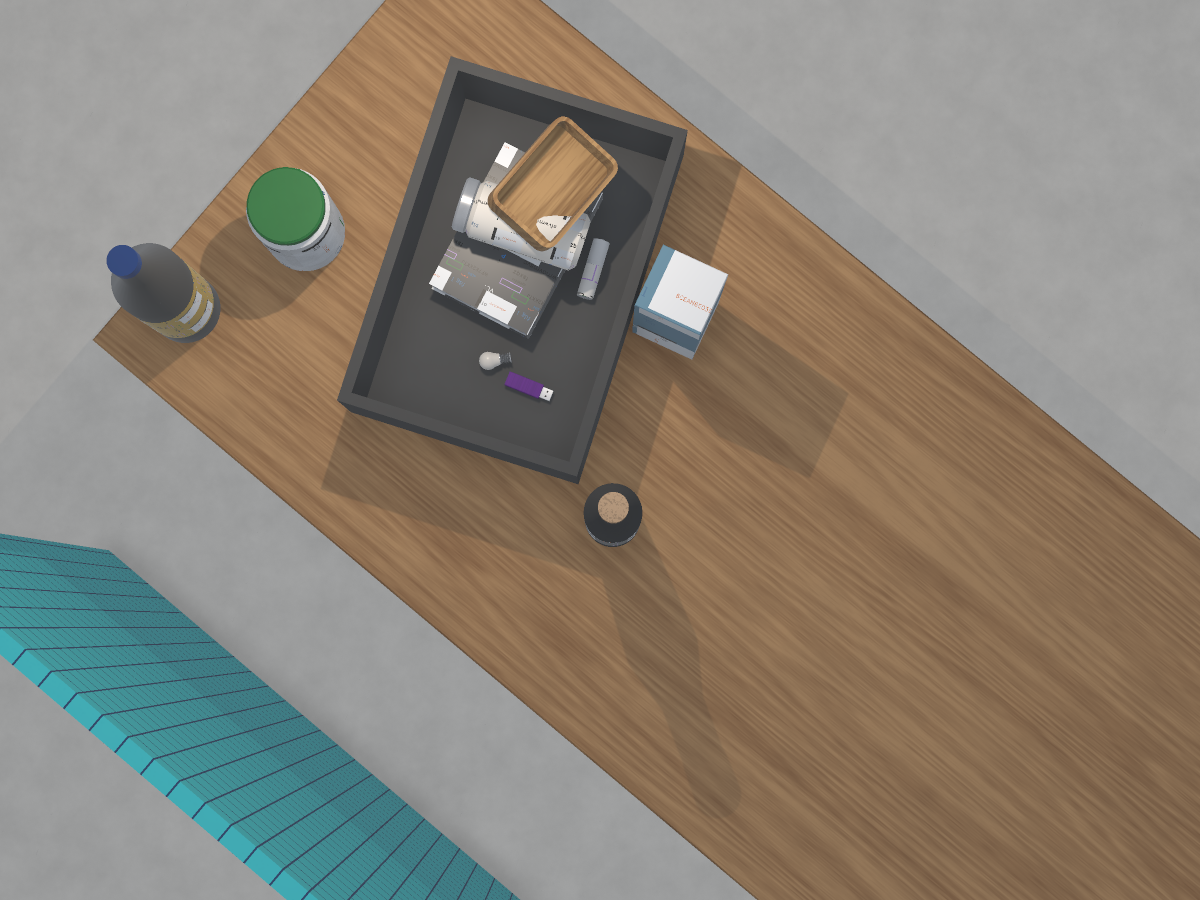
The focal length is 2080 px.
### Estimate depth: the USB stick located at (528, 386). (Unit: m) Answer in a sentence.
From the viewpoint of this photo, the USB stick located at (528, 386) is 2.26 metres away.

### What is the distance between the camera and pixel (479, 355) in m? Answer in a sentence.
Seen from the camera, pixel (479, 355) lies at a depth of 2.27 metres.

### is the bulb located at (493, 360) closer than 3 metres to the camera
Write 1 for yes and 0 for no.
1

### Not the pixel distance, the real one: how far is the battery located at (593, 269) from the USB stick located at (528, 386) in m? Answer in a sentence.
The direct distance between the battery located at (593, 269) and the USB stick located at (528, 386) works out to 0.15 metres.

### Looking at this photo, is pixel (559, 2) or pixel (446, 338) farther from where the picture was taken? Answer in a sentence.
Of pixel (559, 2) and pixel (446, 338), the one farther from the camera is pixel (559, 2).

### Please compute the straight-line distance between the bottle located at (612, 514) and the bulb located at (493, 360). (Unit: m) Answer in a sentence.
The bulb located at (493, 360) lies at a distance from the bottle located at (612, 514) of about 0.30 metres.

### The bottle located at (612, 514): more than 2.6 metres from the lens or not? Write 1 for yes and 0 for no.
0

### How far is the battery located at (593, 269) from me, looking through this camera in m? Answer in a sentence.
The distance from the camera to the battery located at (593, 269) is 2.26 metres.

